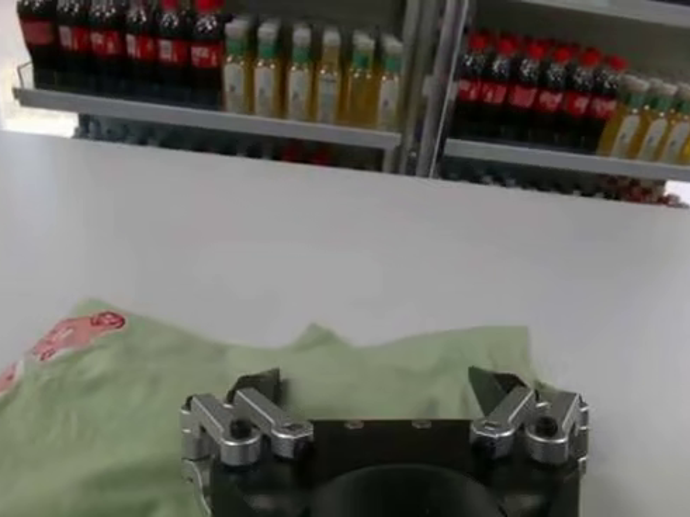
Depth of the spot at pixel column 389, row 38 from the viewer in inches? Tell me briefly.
Around 44.0 in.
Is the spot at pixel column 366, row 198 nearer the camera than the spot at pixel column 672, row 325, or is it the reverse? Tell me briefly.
The spot at pixel column 672, row 325.
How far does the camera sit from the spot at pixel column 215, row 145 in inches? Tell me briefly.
The camera is 52.7 in from the spot at pixel column 215, row 145.
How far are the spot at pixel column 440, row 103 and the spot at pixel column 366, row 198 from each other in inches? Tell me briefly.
Around 22.3 in.
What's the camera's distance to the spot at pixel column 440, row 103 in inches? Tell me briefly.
Roughly 40.1 in.
